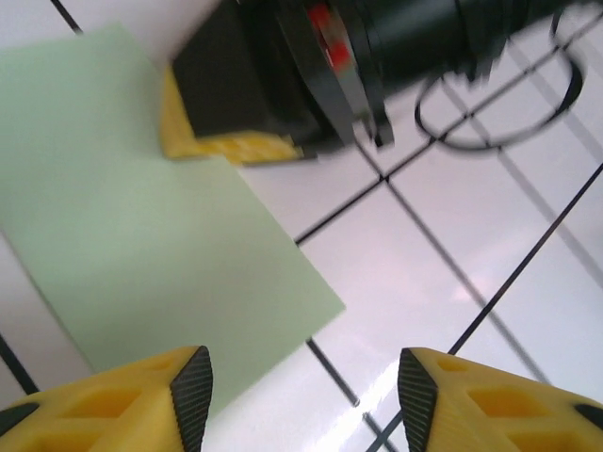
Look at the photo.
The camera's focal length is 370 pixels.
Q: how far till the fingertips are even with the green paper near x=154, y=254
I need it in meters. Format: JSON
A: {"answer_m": 0.079}
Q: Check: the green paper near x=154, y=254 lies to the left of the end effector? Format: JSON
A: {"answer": true}
